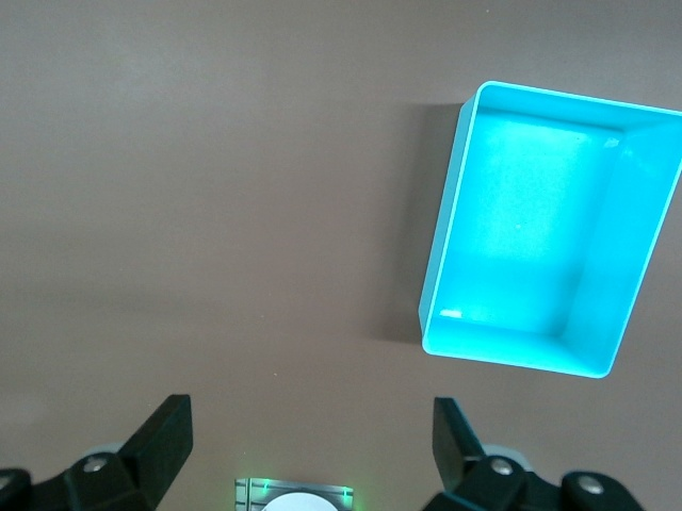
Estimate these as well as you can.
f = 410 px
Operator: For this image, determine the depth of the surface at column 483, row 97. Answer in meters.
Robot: Estimated at 0.480 meters.
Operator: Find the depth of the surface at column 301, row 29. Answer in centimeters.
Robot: 51.8 centimeters.
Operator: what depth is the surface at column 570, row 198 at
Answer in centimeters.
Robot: The surface at column 570, row 198 sits about 55.7 centimeters away.
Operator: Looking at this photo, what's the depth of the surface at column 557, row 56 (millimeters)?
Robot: That's 520 millimeters.
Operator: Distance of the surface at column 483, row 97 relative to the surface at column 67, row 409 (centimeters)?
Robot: I get 76.8 centimeters.
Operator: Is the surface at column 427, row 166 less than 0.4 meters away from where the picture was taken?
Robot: no
